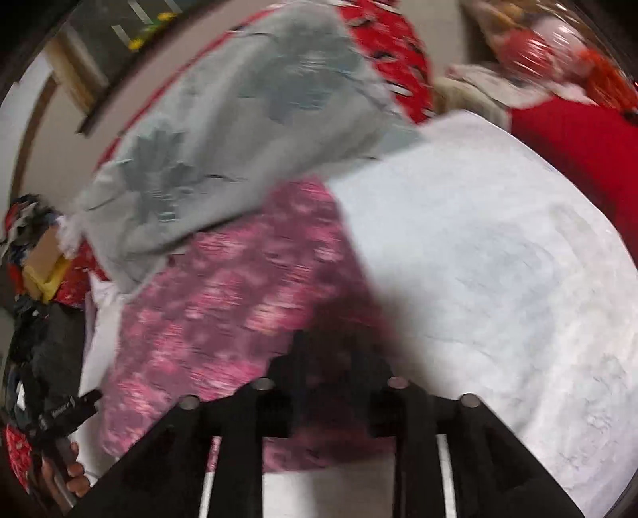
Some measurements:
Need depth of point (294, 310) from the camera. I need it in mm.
roughly 183 millimeters
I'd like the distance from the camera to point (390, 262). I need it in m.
roughly 0.184 meters
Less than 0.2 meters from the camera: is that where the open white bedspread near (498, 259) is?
yes
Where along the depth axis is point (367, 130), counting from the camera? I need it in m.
roughly 0.266 meters
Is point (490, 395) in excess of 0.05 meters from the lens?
yes
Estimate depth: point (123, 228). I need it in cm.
roughly 30.7 centimeters
